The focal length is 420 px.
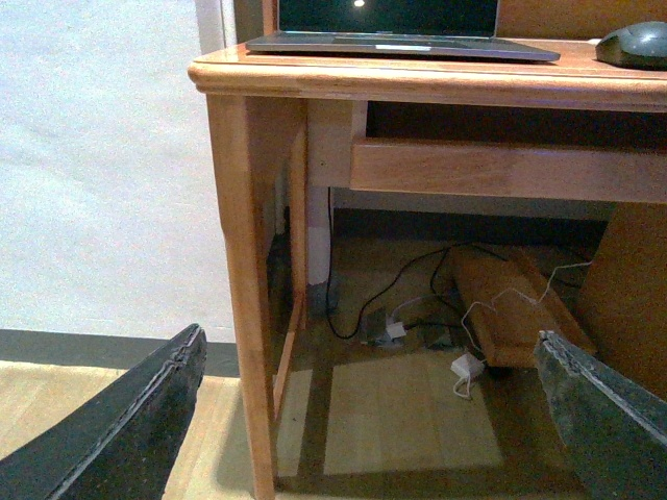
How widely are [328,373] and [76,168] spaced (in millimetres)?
666

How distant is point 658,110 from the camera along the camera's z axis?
33.2cm

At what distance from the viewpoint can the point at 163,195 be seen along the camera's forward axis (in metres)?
0.72

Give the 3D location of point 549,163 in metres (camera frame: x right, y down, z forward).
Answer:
(0.190, -0.082, 0.363)

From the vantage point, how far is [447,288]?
1260mm

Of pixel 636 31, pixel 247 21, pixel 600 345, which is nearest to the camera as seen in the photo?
pixel 636 31

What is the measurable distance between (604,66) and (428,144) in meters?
0.19

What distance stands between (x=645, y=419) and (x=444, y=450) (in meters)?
0.86

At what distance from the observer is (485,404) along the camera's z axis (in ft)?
3.01

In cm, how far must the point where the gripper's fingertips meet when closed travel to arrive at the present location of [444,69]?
30.5

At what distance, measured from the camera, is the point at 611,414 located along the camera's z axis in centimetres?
7.7

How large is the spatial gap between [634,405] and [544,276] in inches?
50.32

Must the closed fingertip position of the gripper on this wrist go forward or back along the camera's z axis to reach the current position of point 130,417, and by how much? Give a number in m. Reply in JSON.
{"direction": "back", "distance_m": 0.032}

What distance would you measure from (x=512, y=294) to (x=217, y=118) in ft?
3.12

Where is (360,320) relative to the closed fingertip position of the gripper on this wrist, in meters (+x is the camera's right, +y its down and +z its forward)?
(0.064, 0.153, 1.027)

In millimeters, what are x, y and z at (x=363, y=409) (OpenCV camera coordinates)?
(65, 334, 901)

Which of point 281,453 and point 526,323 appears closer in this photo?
point 281,453

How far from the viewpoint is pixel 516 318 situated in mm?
1014

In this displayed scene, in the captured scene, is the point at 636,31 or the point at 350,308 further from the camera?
the point at 350,308

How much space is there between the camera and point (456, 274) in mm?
1199

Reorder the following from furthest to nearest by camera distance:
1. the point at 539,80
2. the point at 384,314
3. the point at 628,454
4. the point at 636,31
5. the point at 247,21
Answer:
1. the point at 384,314
2. the point at 247,21
3. the point at 636,31
4. the point at 539,80
5. the point at 628,454

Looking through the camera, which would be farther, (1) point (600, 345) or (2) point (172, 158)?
(1) point (600, 345)

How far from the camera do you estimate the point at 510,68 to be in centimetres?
34.8

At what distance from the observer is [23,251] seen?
0.80 m

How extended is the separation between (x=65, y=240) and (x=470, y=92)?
76.8cm

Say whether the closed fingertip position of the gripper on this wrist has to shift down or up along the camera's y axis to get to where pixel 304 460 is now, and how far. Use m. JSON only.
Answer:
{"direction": "down", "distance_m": 0.376}

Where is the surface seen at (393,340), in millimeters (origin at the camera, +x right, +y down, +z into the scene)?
(157, 218, 1081)
